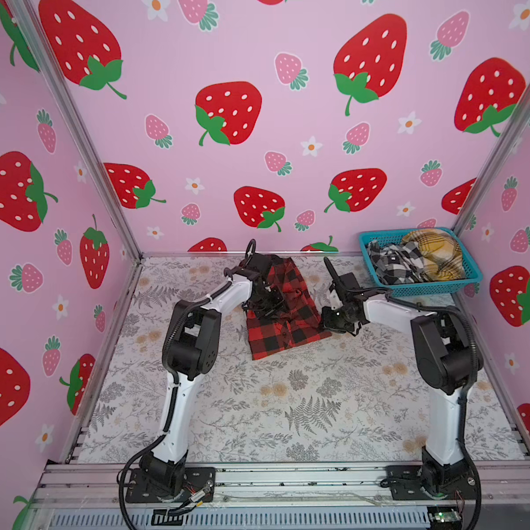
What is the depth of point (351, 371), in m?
0.938
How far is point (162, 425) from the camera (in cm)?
64.1
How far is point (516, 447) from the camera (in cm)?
80.8
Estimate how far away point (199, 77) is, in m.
0.819
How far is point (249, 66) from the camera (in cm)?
79.8
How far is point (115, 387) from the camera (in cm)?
90.9
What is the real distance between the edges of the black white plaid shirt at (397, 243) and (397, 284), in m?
0.180
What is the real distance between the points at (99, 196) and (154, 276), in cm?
31.3
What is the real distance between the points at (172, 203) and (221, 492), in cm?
87.0
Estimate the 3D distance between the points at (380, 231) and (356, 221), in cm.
9.7
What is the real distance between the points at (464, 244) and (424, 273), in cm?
18.8
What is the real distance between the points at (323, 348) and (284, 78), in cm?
74.9
